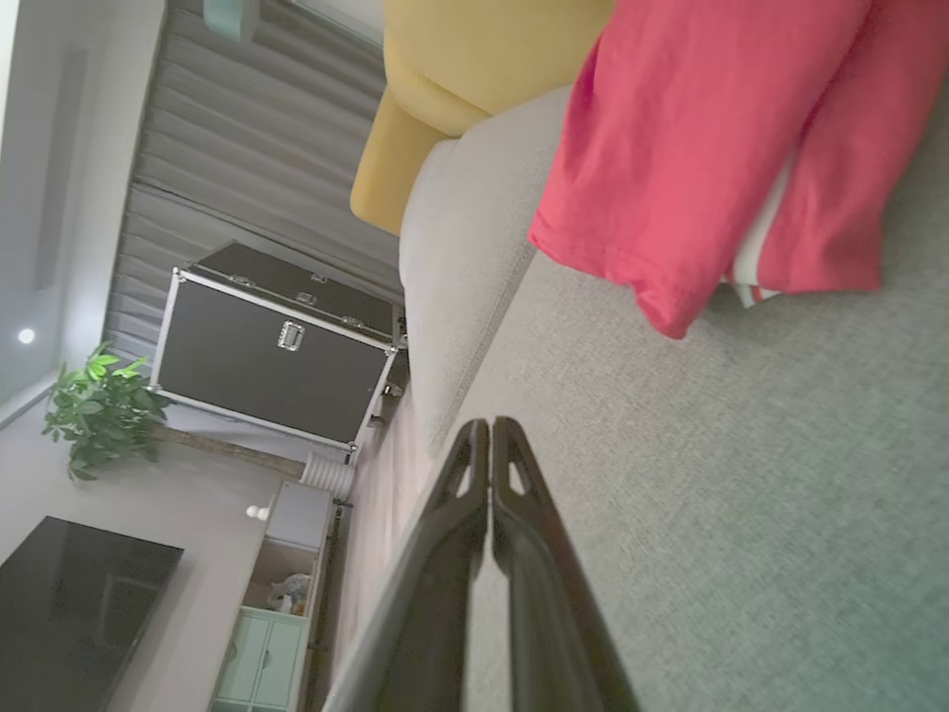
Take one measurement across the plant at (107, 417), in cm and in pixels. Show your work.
Real span ≈ 65.1 cm
Endpoints: (76, 368), (132, 457)
Span in the image = sqrt((132 - 76)^2 + (457 - 368)^2) = 105 px
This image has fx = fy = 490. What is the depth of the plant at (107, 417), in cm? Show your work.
Distance from the camera = focal length * real span / span in the image = 490 * 65.1 / 105 = 303.8 cm
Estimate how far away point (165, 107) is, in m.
3.009
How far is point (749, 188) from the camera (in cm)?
14.3
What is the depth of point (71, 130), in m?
2.821
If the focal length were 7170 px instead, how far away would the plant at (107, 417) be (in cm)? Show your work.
Distance from the camera = focal length * real span / span in the image = 7170 * 65.1 / 105 = 4445.4 cm
